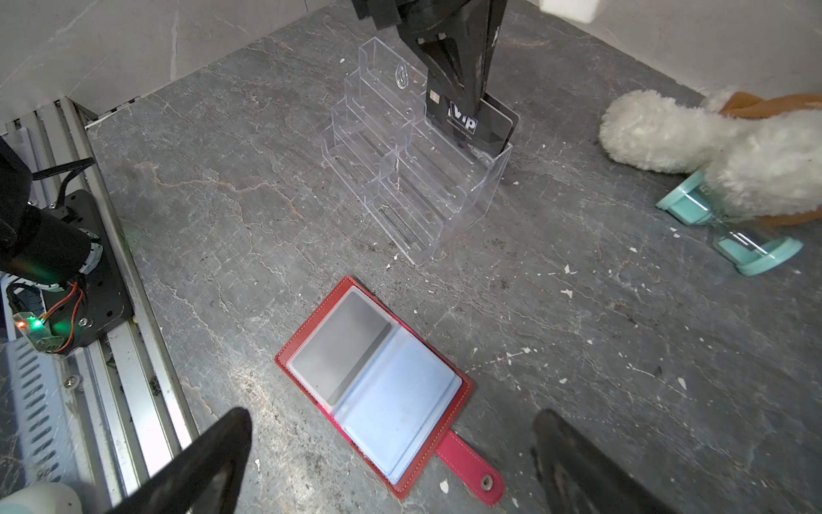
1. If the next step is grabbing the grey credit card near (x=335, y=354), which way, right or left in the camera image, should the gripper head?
left
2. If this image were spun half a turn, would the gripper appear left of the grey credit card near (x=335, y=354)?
yes
